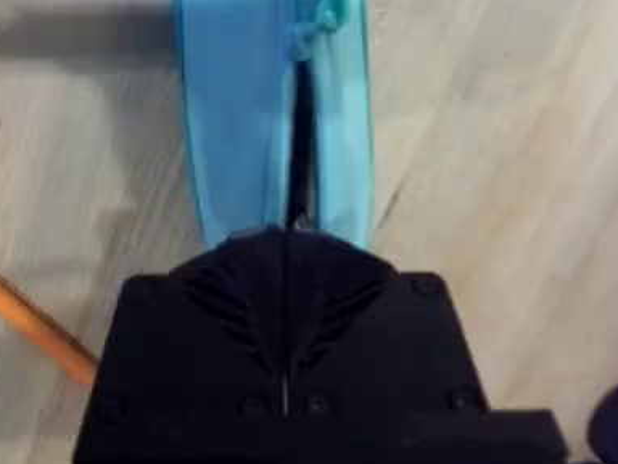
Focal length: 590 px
How far off is the point at (135,103) from whoever took this picture? The point at (135,103) appears at a camera distance of 27 cm.
How much distance separates the camera from the point at (404,113)? The distance from the camera to the point at (404,113) is 31 cm.
Are the camera and the point at (189,224) less than 56 cm apart? Write 1 for yes and 0 for no. 1
is the point at (425,50) further away than 70 cm from cam
Write 1 for yes and 0 for no. 0
Is it the point at (230,29) or the point at (97,198) that's farther from the camera? Ranking the point at (230,29) and the point at (97,198) by depth, the farther comes out as the point at (97,198).
How far into the scene is the point at (115,91), counting from the camera? In this image, the depth of the point at (115,91) is roughly 27 cm.
How far do you reckon the point at (135,103) is from the point at (425,50)? In the real scene, the point at (135,103) and the point at (425,50) are separated by 15 cm, point to point.
